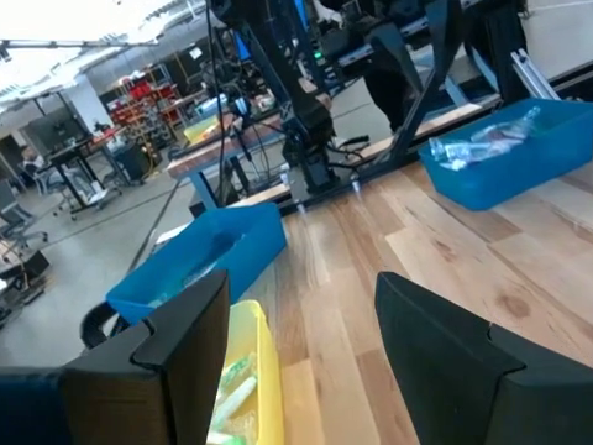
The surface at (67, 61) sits 4.7 meters from the camera.
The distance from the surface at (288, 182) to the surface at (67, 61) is 5.1 meters.
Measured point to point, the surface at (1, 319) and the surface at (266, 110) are 3.2 meters apart.
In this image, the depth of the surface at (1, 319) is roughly 3.3 meters.
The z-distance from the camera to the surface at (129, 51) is 4.8 meters.
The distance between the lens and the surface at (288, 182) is 0.8 meters.
